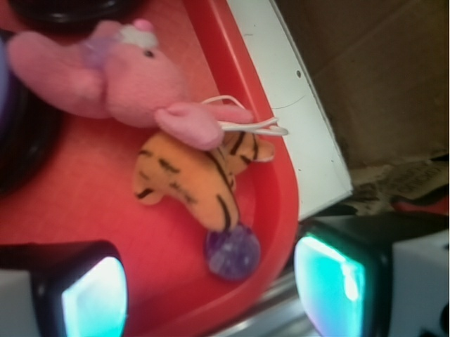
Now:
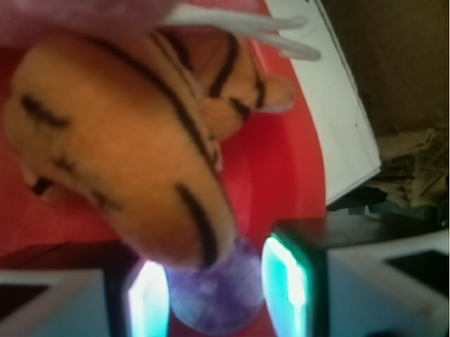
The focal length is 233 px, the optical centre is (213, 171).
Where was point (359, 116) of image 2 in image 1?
[335, 154]
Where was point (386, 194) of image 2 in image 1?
[357, 210]
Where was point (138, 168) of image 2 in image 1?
[204, 188]
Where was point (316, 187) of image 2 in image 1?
[291, 201]
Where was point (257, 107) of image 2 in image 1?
[254, 159]
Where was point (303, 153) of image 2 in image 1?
[284, 181]
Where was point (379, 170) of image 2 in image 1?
[351, 193]
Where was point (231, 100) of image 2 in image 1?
[241, 156]
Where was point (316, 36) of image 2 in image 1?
[304, 101]
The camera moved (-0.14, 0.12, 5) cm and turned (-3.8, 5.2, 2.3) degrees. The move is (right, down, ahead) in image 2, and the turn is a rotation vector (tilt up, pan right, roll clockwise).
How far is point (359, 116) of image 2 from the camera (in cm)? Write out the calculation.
Same point in image 1: (335, 154)
Lens distortion: too large to triangulate
Estimated depth ≈ 9.8 cm
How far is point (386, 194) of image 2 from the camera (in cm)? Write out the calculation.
Same point in image 1: (357, 210)
Lens distortion: too large to triangulate
Estimated depth ≈ 9.9 cm
